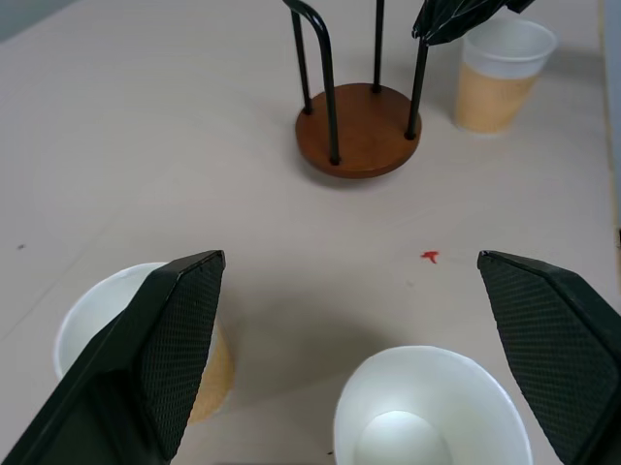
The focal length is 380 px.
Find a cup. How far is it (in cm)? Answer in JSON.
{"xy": [495, 89], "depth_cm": 31.5}
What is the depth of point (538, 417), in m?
0.078
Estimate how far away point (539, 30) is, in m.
0.315
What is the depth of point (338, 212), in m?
0.323
